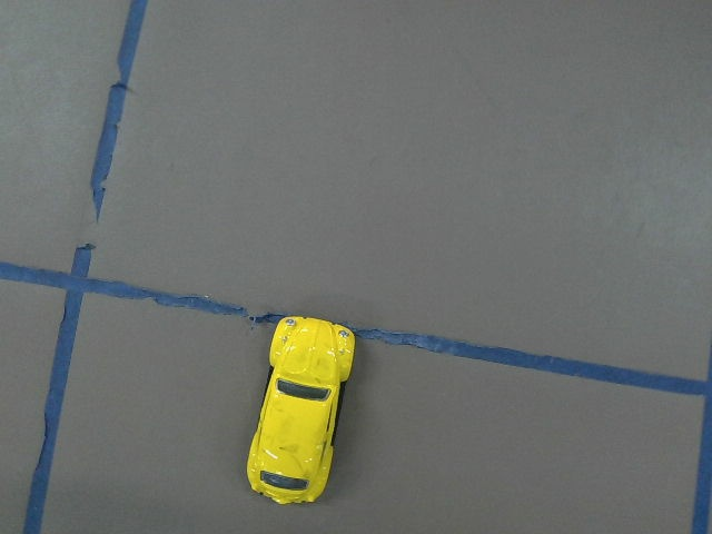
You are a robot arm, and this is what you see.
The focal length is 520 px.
Straight-line distance, the surface at (666, 442) to the surface at (121, 236): 356 mm.
From the viewpoint of this photo, the surface at (314, 41) is 327 mm away.
Seen from the camera, the surface at (121, 236) lies at a depth of 317 mm.
Seen from the camera, the surface at (613, 421) lies at a depth of 315 mm.
Straight-line distance, the surface at (508, 29) to the surface at (314, 41): 124 mm.
The z-distance from the camera to the surface at (171, 265) is 317 mm.
The distance from the camera to the surface at (508, 29) is 330 mm.
